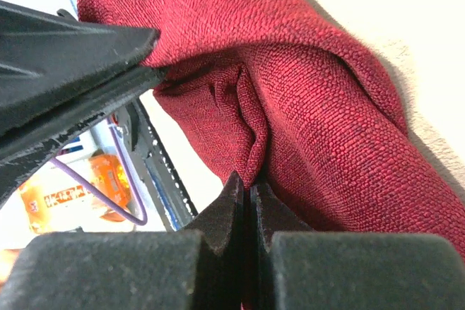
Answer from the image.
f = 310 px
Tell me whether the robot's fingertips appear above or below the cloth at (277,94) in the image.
below

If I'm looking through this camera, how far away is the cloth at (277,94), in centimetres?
9.4 centimeters

